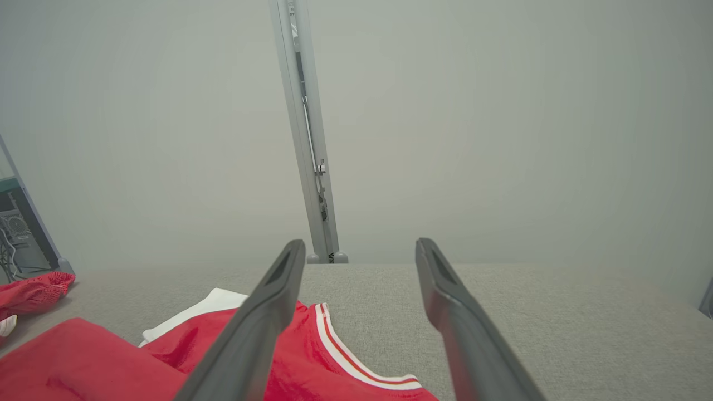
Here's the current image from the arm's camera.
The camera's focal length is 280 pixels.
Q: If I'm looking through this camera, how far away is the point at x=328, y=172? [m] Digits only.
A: 0.664
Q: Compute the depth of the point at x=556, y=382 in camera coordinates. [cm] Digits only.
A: 21.6
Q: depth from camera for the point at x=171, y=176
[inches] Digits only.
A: 29.0
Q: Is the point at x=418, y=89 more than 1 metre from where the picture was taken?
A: no
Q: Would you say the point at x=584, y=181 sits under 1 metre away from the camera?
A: yes
